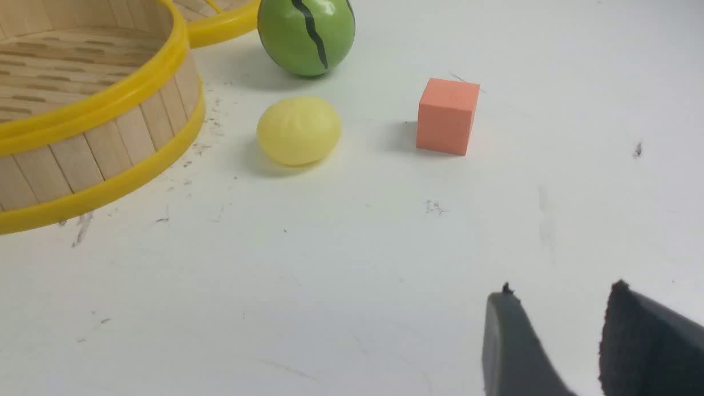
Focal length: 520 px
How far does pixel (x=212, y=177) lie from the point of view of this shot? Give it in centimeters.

The camera is 33 cm from pixel (x=212, y=177).

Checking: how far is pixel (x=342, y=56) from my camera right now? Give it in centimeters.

Looks like 41 cm.

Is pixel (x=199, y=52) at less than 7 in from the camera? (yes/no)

No

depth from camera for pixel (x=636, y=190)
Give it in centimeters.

About 31 cm from the camera.

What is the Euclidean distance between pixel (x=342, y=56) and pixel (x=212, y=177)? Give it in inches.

My estimate is 6 in.

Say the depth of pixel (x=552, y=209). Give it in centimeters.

It's about 30 cm away.

